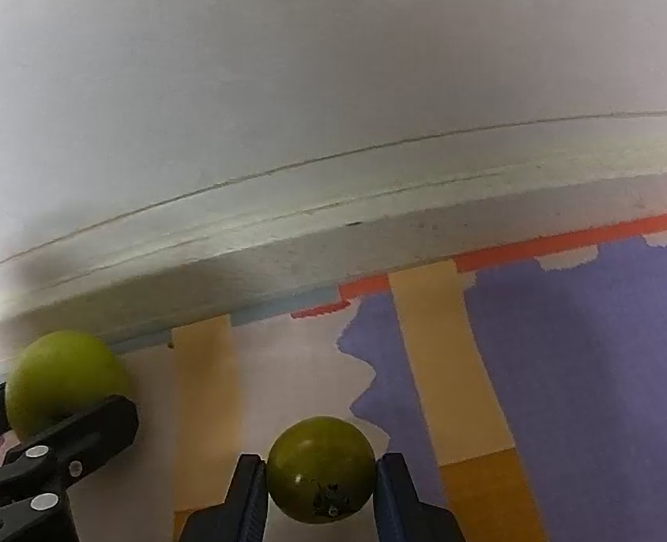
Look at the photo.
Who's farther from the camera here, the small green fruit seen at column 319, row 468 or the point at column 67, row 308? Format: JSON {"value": "point at column 67, row 308"}
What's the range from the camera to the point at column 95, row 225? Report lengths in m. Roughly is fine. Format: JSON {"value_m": 0.18}
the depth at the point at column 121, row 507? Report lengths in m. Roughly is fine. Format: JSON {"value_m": 0.14}
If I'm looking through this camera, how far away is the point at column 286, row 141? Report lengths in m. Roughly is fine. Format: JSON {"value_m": 0.17}
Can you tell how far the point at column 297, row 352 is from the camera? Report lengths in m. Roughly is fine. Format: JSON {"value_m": 0.18}
